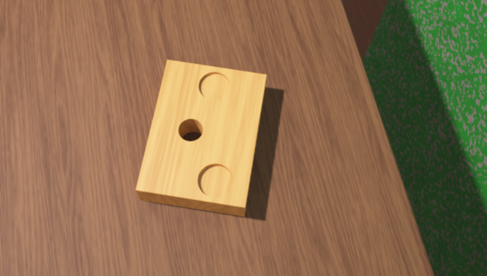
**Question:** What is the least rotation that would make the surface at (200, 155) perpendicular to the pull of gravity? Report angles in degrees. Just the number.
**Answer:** 0

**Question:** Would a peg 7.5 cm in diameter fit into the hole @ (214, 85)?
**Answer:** no

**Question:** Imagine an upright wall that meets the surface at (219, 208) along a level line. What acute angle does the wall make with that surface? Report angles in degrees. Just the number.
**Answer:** 0

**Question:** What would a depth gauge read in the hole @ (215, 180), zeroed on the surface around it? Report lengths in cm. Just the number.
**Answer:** 0.6

